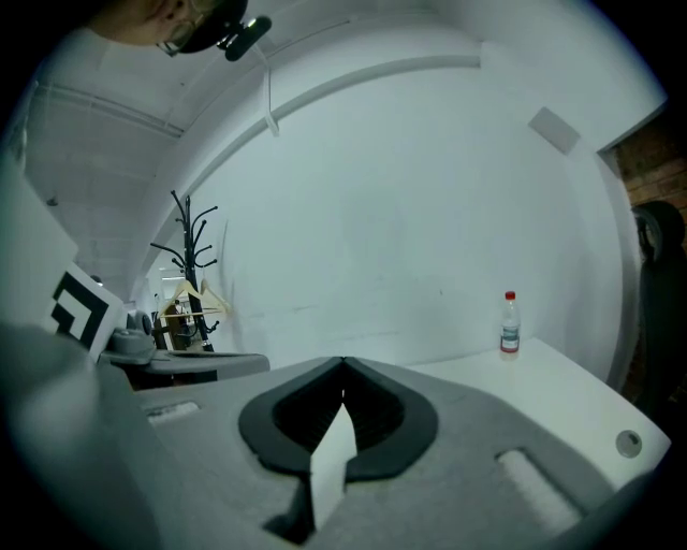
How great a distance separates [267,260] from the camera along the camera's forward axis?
761mm

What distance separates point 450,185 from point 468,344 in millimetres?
588

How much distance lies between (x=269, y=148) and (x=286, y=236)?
570 mm

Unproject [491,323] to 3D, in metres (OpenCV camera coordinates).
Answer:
(0.535, 0.181, 0.454)

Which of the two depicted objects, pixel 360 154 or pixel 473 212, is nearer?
pixel 473 212

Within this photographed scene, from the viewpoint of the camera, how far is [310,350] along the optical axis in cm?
69.8

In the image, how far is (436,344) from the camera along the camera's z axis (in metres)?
0.524

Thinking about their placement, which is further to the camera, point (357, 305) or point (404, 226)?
point (357, 305)

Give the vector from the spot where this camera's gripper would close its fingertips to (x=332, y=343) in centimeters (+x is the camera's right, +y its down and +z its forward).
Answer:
(-4.2, 24.3, 55.5)

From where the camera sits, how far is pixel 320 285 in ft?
2.196

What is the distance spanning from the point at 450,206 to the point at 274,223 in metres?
0.761

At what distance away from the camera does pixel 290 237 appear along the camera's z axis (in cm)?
71.1

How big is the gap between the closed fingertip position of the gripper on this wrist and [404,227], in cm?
54.9

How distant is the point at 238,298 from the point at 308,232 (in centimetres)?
58.8

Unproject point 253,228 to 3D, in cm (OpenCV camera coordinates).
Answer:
(-48.1, -24.5, 78.9)

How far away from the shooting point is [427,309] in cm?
53.5

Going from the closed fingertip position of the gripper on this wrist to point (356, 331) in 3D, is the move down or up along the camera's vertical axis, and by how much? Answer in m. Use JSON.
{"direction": "down", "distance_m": 0.176}

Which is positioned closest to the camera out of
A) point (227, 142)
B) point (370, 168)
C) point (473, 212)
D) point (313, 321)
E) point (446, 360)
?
point (473, 212)

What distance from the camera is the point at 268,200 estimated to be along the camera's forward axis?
2.461ft

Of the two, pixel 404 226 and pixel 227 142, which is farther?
pixel 227 142

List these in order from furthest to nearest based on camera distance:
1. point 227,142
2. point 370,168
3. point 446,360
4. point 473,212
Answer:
point 227,142 > point 370,168 > point 446,360 > point 473,212

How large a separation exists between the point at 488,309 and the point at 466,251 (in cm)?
22.6

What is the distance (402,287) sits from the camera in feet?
1.853

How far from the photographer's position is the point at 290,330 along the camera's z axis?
0.731 m

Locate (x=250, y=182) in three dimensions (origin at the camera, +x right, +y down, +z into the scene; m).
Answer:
(-0.542, -0.536, 0.796)

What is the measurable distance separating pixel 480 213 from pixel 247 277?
1105 millimetres

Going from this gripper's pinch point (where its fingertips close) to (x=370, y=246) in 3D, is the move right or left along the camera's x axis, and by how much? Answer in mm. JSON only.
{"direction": "right", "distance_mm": 109}
